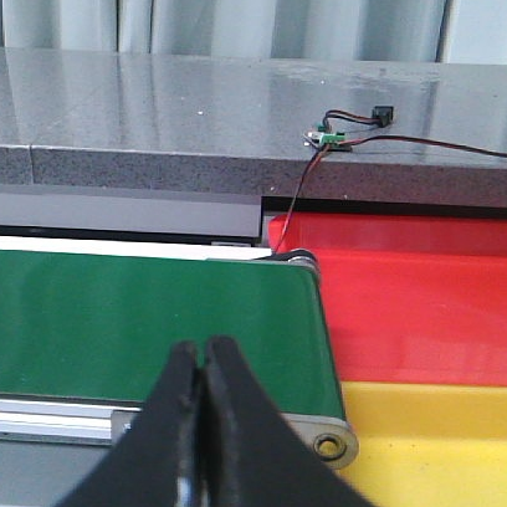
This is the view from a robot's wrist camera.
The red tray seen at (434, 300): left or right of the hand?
right

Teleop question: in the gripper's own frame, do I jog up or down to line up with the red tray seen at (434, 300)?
down

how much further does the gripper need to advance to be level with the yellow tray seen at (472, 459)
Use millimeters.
186

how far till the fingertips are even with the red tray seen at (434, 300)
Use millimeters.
364

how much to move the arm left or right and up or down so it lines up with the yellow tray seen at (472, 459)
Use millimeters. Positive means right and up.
(153, -181)

